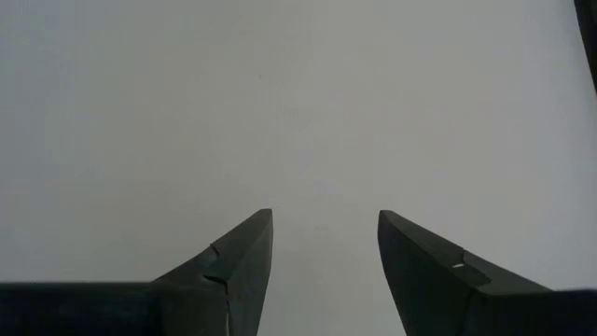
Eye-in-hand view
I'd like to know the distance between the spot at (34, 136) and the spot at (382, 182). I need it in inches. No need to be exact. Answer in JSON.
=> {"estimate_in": 9}
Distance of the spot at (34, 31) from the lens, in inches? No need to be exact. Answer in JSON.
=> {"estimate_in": 8}
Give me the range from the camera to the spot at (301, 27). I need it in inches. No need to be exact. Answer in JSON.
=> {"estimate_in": 10}
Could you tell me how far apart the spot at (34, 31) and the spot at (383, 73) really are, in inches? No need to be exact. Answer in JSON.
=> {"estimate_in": 10}
